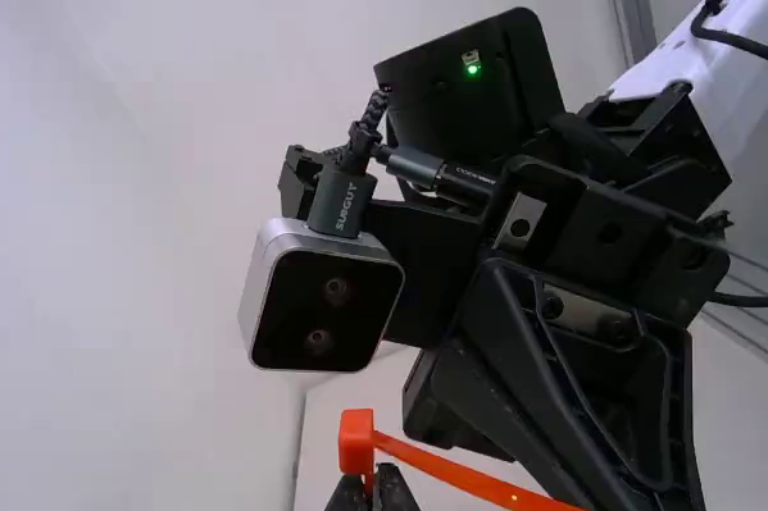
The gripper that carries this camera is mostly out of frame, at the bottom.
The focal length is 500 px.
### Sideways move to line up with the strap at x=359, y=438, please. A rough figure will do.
left by 2 mm

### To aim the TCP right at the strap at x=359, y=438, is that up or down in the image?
up

